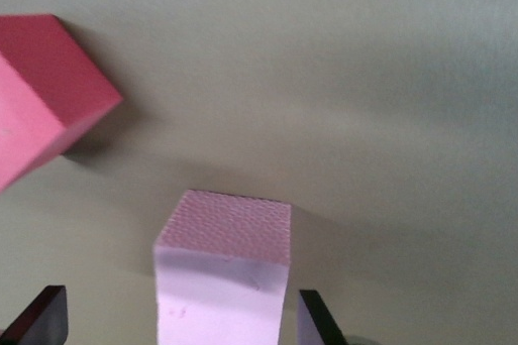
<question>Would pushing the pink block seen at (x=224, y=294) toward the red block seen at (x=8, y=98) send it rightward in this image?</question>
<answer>No</answer>
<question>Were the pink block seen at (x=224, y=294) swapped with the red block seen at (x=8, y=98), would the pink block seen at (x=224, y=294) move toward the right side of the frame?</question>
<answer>No</answer>
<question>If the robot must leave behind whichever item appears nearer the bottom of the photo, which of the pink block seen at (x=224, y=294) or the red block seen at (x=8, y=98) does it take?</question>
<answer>The red block</answer>
